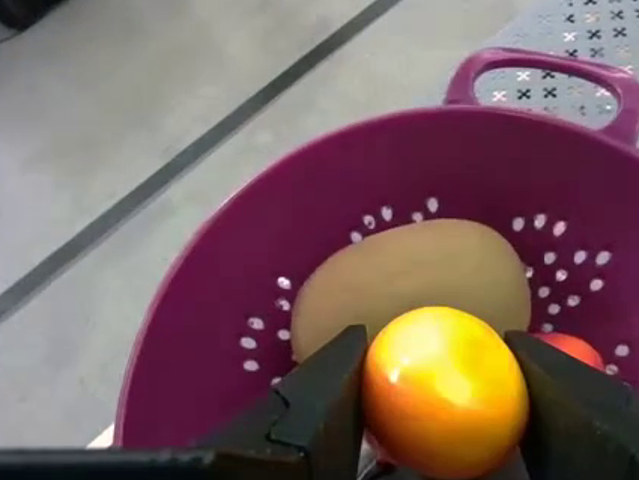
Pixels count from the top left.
Q1. Not the pixel distance, the real one: how far is the purple colander at x=208, y=289 from the olive-green oval fruit at x=411, y=282 (millimeters)? Roughly is fine. Digits only.
A1. 57

Q2. Width across the small orange fruit at x=444, y=393, please. (in millimeters) Roughly is fine. Digits only.
A2. 27

